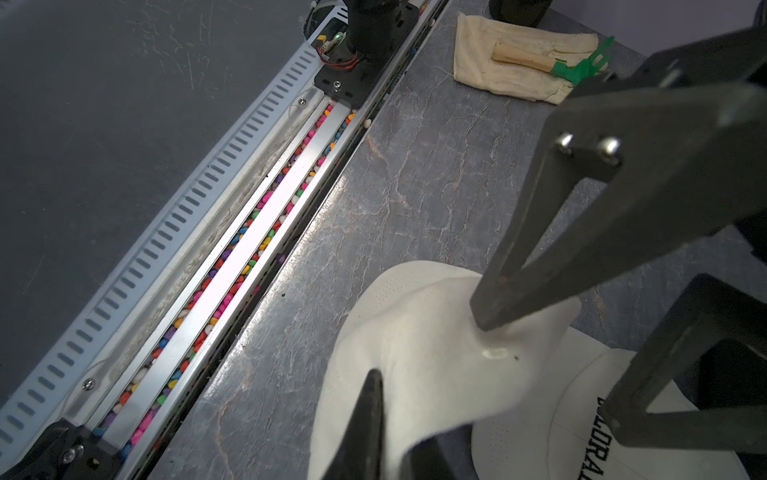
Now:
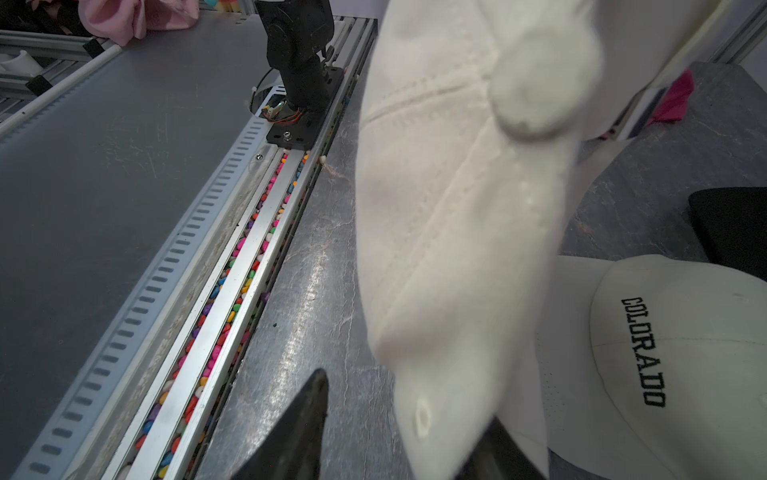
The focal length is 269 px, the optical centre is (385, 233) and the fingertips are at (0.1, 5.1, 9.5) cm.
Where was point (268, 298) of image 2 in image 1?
[282, 264]
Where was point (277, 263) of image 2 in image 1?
[297, 227]
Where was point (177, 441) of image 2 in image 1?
[186, 363]
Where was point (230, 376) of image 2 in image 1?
[237, 324]
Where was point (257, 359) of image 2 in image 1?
[262, 321]
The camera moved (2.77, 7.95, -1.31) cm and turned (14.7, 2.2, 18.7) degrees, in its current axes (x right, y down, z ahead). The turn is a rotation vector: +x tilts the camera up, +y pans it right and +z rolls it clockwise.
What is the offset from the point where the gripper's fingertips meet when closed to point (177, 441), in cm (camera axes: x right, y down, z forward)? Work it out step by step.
Same point in image 1: (186, 363)
Lens distortion: small
Without the rotation = (186, 363) rotated by (-14.7, -2.2, -18.7) degrees = (201, 549)
Disparity in y = 549 - 441 = 108 px
Pixels from centre = 549 - 233 = 316 px
Depth = (focal length * move down - pixels from centre * move ahead) / disparity = (269 * 7.95 - 316 * (-1.31)) / 108 = (2138.55 - (-413.96)) / 108 = 2552.51 / 108 = 23.6 cm
Right of the camera ≈ -18.3 cm
Down from the camera ≈ 17.0 cm
Offset = (right, down, depth) - fingertips = (-18.3, 17.0, 23.6) - (0.1, 5.1, 9.5) = (-18.4, 11.9, 14.1) cm
Would the fingertips close on that exact spot? no
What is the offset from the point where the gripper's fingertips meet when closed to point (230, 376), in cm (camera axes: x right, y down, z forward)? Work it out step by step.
Same point in image 1: (237, 324)
Lens distortion: small
Without the rotation = (237, 324) rotated by (-14.7, -2.2, -18.7) degrees = (255, 469)
Disparity in y = 469 - 376 = 93 px
Pixels from centre = 469 - 233 = 236 px
Depth = (focal length * move down - pixels from centre * move ahead) / disparity = (269 * 7.95 - 236 * (-1.31)) / 93 = (2138.55 - (-309.16)) / 93 = 2447.71 / 93 = 26.3 cm
Right of the camera ≈ -15.2 cm
Down from the camera ≈ 13.0 cm
Offset = (right, down, depth) - fingertips = (-15.2, 13.0, 26.3) - (0.1, 5.1, 9.5) = (-15.3, 7.9, 16.8) cm
Would the fingertips close on that exact spot? no
